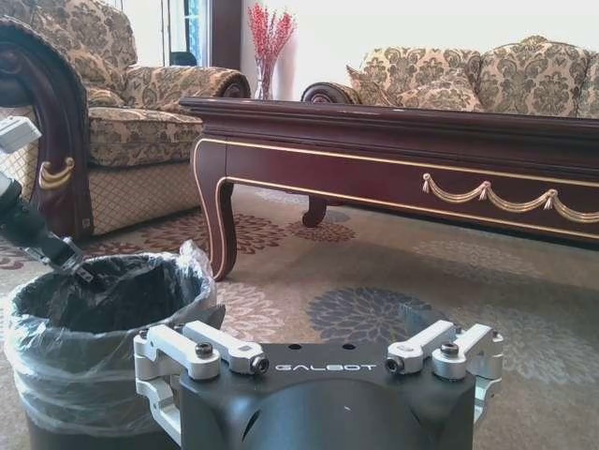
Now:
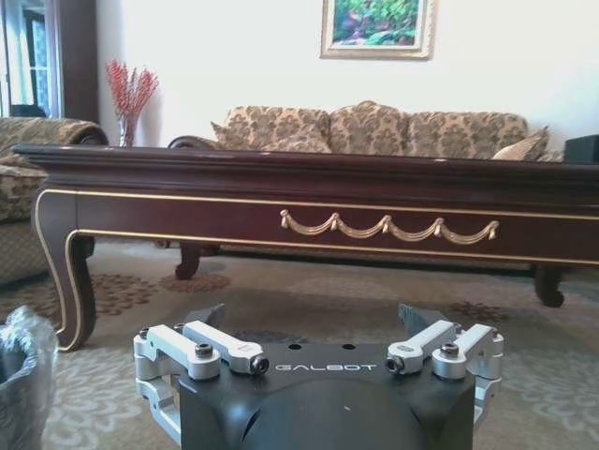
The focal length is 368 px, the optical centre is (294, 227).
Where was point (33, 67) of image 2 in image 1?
[187, 16]
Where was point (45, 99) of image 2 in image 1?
[196, 45]
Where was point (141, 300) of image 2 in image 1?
[272, 243]
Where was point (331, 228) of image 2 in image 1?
[480, 197]
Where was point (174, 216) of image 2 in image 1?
[312, 170]
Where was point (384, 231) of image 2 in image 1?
[546, 206]
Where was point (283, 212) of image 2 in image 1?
[425, 175]
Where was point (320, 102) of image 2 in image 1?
[472, 40]
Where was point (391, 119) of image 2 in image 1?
[564, 59]
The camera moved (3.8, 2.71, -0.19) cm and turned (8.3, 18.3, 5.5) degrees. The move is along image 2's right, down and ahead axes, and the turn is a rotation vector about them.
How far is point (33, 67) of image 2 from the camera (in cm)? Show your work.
Match in image 1: (187, 16)
Lens distortion: small
Corrected for the turn = (187, 16) rotated by (-8.3, -18.3, -5.5) degrees = (35, 72)
Shift in y = 72 - 67 = 5 px, too small to triangulate
Depth by eye ≈ 270.6 cm
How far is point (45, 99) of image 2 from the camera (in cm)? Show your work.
Match in image 1: (196, 45)
Lens distortion: small
Corrected for the turn = (196, 45) rotated by (-8.3, -18.3, -5.5) degrees = (47, 102)
Shift in y = 102 - 99 = 3 px, too small to triangulate
Depth by eye ≈ 274.7 cm
